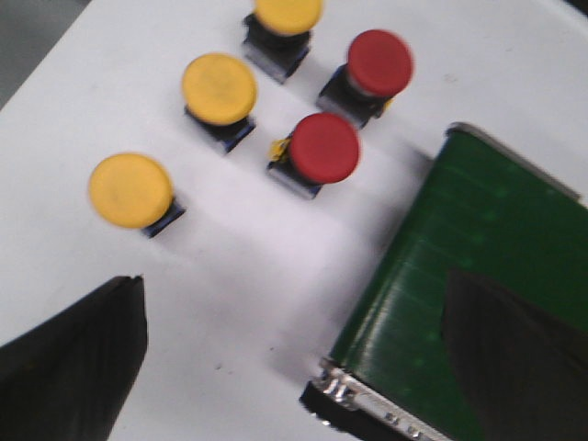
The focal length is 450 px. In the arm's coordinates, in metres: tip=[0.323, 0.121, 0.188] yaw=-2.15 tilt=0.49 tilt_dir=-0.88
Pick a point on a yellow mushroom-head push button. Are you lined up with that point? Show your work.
Yellow mushroom-head push button: pixel (277, 43)
Where the gripper would land: (240, 281)
Gap right in the picture ≈ 0.012 m
Gap up in the picture ≈ 0.143 m
Picture right, in the arm's axes = (cos(yaw), sin(yaw)) = (cos(-2.15), sin(-2.15)) = (-0.547, -0.837)
Picture up, in the arm's axes = (-sin(yaw), cos(yaw)) = (0.837, -0.547)
Move = gap right · picture right + gap up · picture up = 0.012 · (-0.547, -0.837) + 0.143 · (0.837, -0.547) = (0.113, -0.088) m
Goal = tip + move = (0.323, 0.121) + (0.113, -0.088) = (0.436, 0.033) m
Distance to move = √(0.113² + (-0.088)²) = 0.143 m
Lined up (within 0.02 m)? 0.143 ≥ 0.02, so no
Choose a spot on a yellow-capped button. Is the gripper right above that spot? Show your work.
Yellow-capped button: pixel (287, 17)
Where the gripper would land: (240, 281)
Gap right in the picture ≈ 0.013 m
Gap up in the picture ≈ 0.143 m
Picture right, in the arm's axes = (cos(yaw), sin(yaw)) = (cos(-2.15), sin(-2.15)) = (-0.547, -0.837)
Picture up, in the arm's axes = (-sin(yaw), cos(yaw)) = (0.837, -0.547)
Move = gap right · picture right + gap up · picture up = 0.013 · (-0.547, -0.837) + 0.143 · (0.837, -0.547) = (0.113, -0.089) m
Goal = tip + move = (0.323, 0.121) + (0.113, -0.089) = (0.436, 0.032) m
Distance to move = √(0.113² + (-0.089)²) = 0.144 m
Lined up (within 0.02 m)? 0.144 ≥ 0.02, so no
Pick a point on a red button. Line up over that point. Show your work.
Red button: pixel (323, 149)
Where the gripper would land: (240, 281)
Gap right in the picture ≈ 0.033 m
Gap up in the picture ≈ 0.073 m
Picture right, in the arm's axes = (cos(yaw), sin(yaw)) = (cos(-2.15), sin(-2.15)) = (-0.547, -0.837)
Picture up, in the arm's axes = (-sin(yaw), cos(yaw)) = (0.837, -0.547)
Move = gap right · picture right + gap up · picture up = 0.033 · (-0.547, -0.837) + 0.073 · (0.837, -0.547) = (0.043, -0.068) m
Goal = tip + move = (0.323, 0.121) + (0.043, -0.068) = (0.366, 0.053) m
Distance to move = √(0.043² + (-0.068)²) = 0.080 m
Lined up already (within 0.02 m)? 0.080 ≥ 0.02, so no
